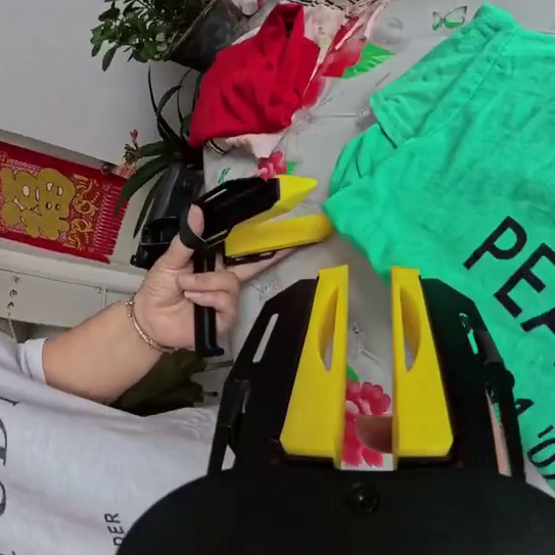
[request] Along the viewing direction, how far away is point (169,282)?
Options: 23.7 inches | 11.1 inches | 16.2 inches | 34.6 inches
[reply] 11.1 inches
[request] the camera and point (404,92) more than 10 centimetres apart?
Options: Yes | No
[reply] Yes
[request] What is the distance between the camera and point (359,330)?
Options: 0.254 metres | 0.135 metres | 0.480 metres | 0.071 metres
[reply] 0.254 metres
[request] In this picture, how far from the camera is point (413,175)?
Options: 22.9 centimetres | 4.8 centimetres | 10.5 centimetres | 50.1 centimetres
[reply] 22.9 centimetres
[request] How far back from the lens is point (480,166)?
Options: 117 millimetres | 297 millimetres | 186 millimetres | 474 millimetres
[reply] 186 millimetres
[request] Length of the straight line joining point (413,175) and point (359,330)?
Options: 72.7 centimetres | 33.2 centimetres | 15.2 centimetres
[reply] 15.2 centimetres
